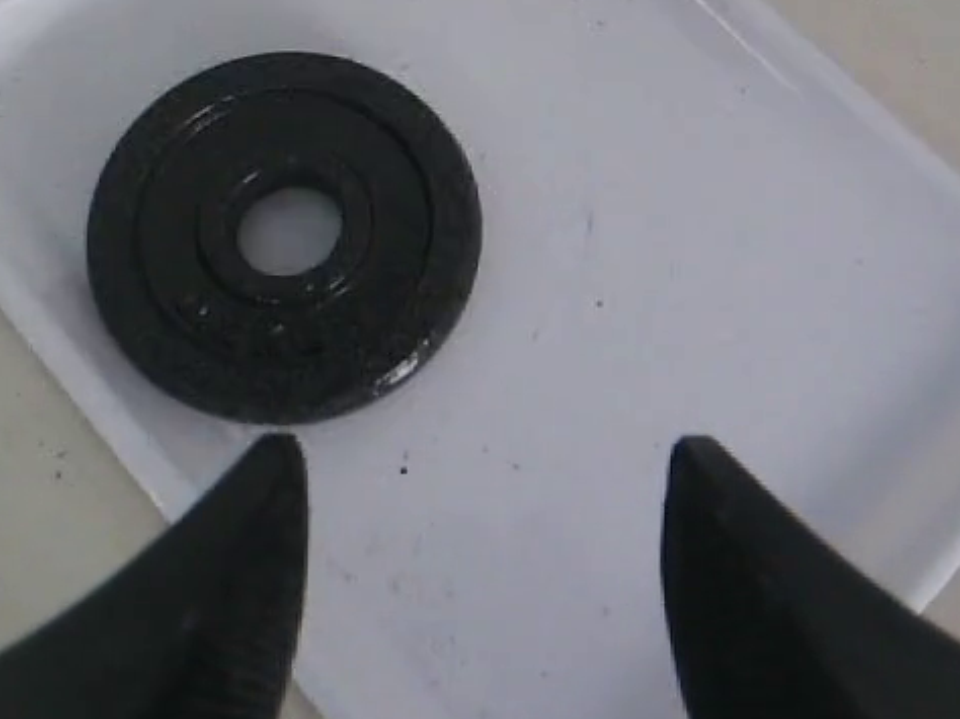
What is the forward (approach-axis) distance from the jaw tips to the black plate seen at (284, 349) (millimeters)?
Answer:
106 mm
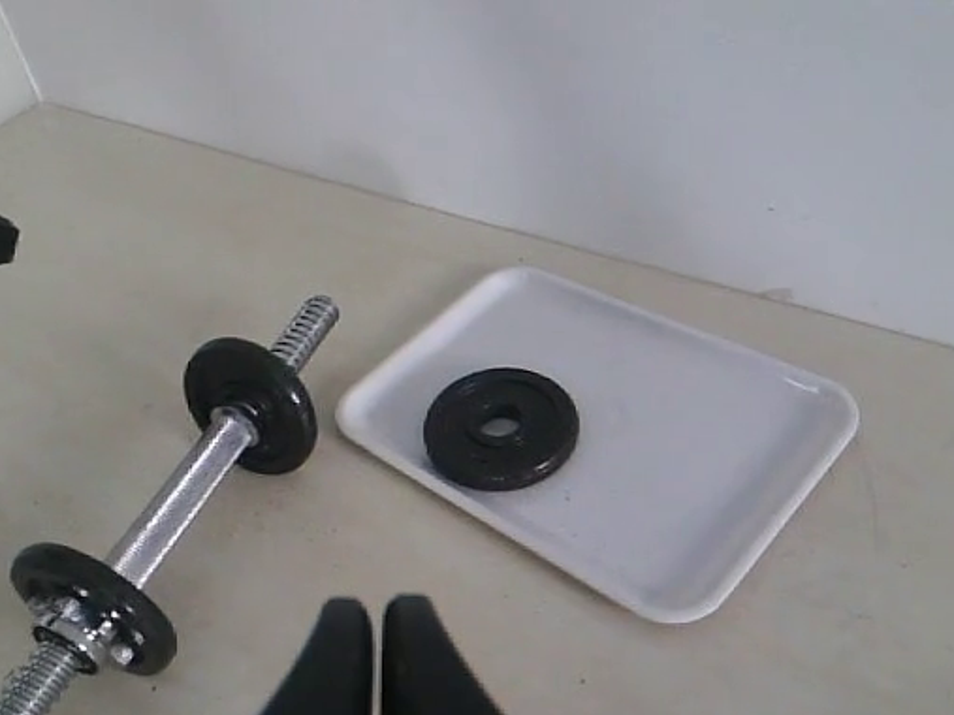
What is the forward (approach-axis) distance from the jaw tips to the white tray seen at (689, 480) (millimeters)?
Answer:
370 mm
